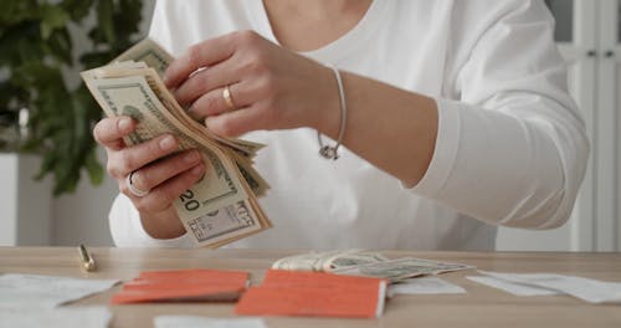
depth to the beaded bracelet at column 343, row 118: 90.9 centimeters
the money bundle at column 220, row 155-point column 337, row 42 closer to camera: The money bundle at column 220, row 155
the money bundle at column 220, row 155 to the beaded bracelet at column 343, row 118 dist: 13.0 centimeters
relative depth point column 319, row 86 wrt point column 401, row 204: -24.1 centimeters
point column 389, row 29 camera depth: 116.3 centimeters
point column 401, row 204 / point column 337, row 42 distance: 14.1 centimeters
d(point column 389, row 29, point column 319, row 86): 28.1 centimeters
